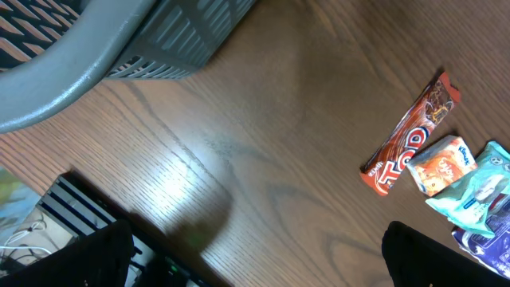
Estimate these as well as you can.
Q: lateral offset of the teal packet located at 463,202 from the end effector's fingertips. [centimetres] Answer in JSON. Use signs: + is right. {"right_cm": 27.2}
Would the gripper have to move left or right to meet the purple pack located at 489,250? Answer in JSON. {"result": "right"}
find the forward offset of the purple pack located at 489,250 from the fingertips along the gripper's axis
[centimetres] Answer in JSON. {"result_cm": 16.7}
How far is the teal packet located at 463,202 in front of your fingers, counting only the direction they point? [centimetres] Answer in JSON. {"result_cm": 20.0}
